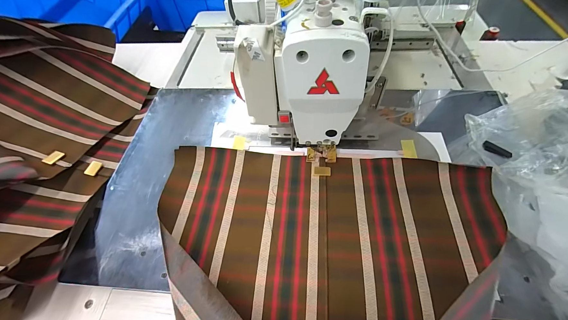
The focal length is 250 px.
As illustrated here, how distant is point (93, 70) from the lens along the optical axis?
1.928 ft

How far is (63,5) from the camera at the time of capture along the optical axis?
108.5cm

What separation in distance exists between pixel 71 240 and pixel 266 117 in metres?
0.387

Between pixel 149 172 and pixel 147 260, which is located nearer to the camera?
pixel 147 260

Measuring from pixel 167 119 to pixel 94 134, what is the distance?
159 millimetres

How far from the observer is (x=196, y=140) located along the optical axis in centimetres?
52.6

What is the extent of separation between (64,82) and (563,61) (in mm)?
1171

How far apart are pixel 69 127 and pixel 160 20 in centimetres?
96.8

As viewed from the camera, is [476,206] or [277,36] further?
[476,206]

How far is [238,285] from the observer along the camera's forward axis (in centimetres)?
36.1

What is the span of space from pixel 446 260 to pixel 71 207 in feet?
2.030

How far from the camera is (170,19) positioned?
48.65 inches

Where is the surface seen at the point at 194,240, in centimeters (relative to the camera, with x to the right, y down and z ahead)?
(-14.5, 13.1, 40.1)

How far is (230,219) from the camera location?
42.0 cm

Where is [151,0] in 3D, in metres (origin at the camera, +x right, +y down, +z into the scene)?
(-0.618, -0.744, 1.152)

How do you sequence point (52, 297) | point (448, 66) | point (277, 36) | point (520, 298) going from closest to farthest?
1. point (277, 36)
2. point (520, 298)
3. point (52, 297)
4. point (448, 66)

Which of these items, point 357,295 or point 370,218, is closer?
point 357,295

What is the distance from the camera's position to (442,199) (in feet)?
1.356

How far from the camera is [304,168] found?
1.533ft

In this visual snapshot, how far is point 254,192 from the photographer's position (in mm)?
447

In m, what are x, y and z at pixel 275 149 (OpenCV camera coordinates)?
(-0.016, -0.021, 0.496)

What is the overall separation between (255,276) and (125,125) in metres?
0.456

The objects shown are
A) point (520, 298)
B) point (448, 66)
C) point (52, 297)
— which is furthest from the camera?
point (448, 66)
